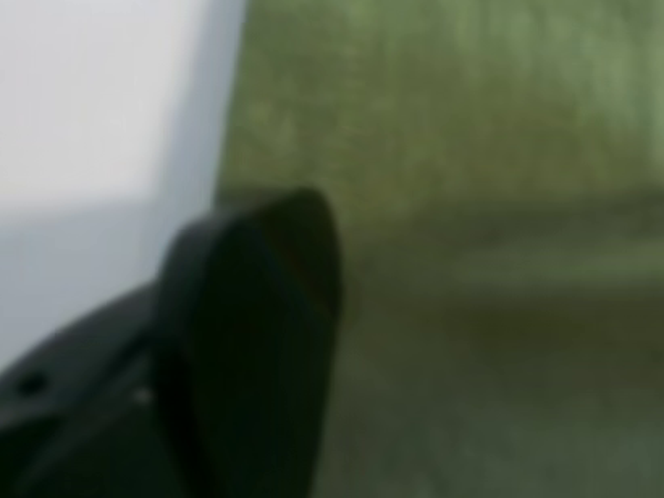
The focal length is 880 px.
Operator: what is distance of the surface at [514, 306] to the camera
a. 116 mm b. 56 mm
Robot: a
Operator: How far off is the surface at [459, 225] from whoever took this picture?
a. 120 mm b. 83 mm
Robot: a
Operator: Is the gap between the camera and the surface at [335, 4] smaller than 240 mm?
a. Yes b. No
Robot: a
